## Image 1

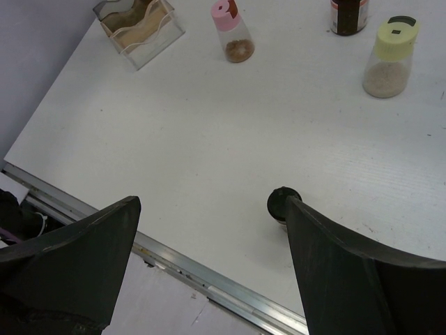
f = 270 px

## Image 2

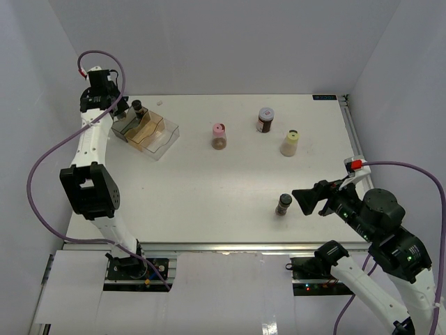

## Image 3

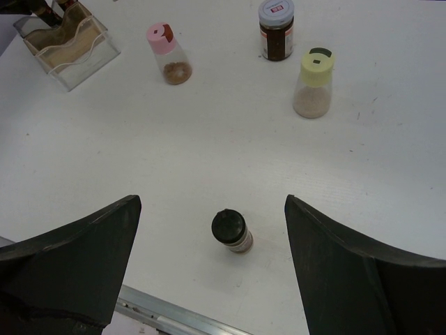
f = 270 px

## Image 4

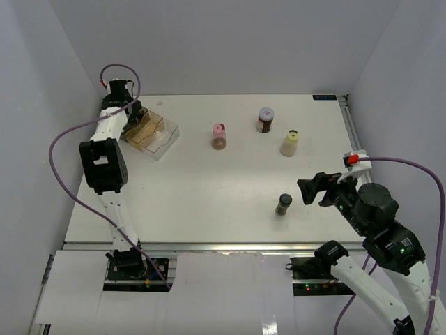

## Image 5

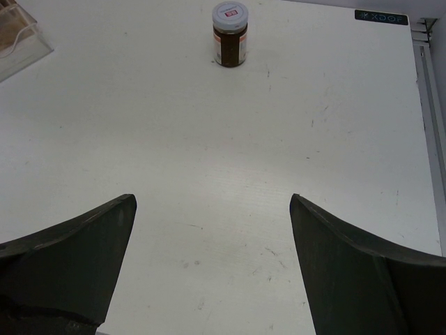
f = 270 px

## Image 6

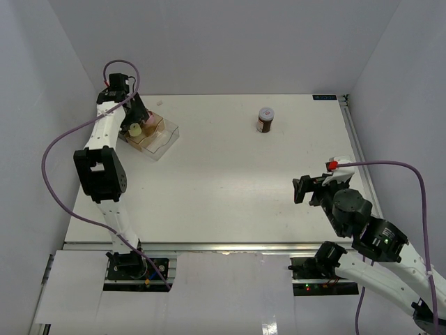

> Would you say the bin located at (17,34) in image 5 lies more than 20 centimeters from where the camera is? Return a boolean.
true
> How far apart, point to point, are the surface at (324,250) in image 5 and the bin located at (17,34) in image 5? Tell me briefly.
approx 65.8 centimeters
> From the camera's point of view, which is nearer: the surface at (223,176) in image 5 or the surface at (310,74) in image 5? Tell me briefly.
Closer: the surface at (223,176) in image 5
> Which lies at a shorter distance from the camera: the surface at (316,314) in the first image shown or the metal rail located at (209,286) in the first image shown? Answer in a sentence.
The surface at (316,314) in the first image shown is closest.
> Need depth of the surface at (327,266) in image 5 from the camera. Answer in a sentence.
The depth is 9.9 centimeters.
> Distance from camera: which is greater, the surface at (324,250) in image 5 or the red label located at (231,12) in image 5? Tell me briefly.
The red label located at (231,12) in image 5.
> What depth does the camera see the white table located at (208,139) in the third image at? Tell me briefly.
Roughly 49.8 centimeters.
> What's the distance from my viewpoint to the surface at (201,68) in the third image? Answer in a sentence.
The surface at (201,68) in the third image sits about 57.1 centimeters away.
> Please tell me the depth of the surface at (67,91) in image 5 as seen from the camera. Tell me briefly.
Roughly 51.2 centimeters.
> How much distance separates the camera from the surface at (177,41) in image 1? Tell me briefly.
65.6 centimeters.
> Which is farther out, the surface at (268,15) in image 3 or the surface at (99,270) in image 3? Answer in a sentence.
The surface at (268,15) in image 3 is further.
